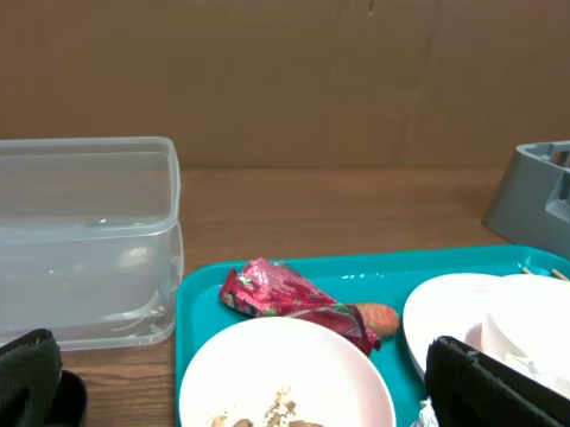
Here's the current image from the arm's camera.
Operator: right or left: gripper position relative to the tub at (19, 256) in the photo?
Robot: Right
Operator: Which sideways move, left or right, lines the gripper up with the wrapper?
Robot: Right
